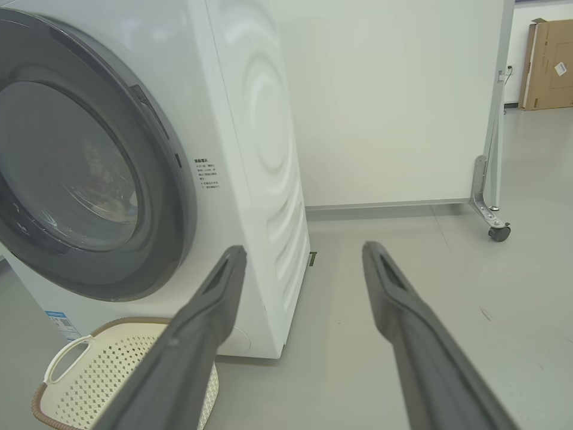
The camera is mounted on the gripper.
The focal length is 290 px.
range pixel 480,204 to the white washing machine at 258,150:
0.852 m.
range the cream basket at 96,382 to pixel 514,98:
3.277 m.
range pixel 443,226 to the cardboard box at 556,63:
2.428 m.
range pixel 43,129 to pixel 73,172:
0.088 m.
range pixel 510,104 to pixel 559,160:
1.453 m.
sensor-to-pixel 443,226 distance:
1.015 m.
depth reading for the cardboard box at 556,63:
2.215 m.
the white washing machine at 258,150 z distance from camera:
0.530 m.
